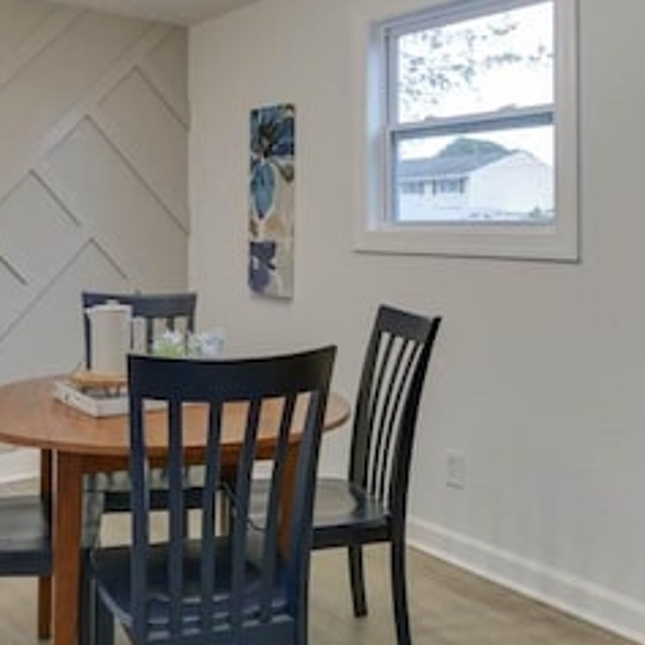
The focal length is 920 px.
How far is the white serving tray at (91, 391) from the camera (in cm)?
238.0
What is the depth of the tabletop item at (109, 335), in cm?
251.8
